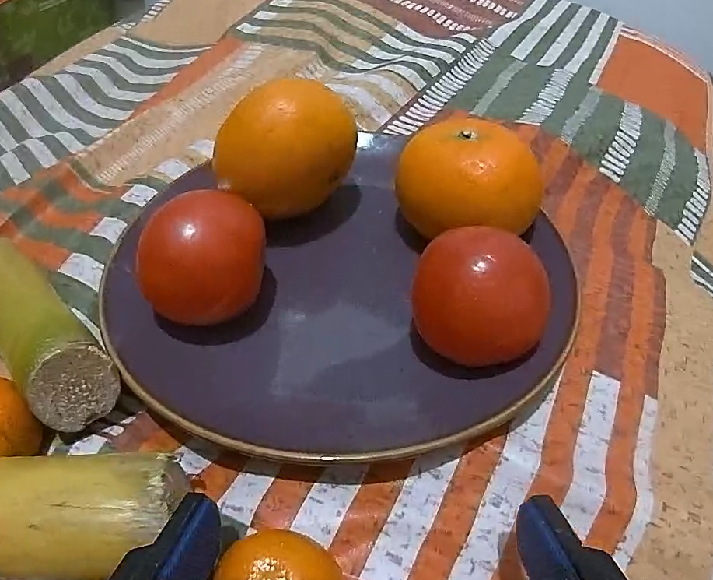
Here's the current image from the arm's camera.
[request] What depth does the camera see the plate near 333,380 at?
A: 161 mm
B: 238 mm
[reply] A: 161 mm
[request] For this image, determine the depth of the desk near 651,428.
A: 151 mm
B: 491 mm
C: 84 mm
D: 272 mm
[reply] A: 151 mm
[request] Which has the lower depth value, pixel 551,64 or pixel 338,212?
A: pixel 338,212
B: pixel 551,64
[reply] A: pixel 338,212
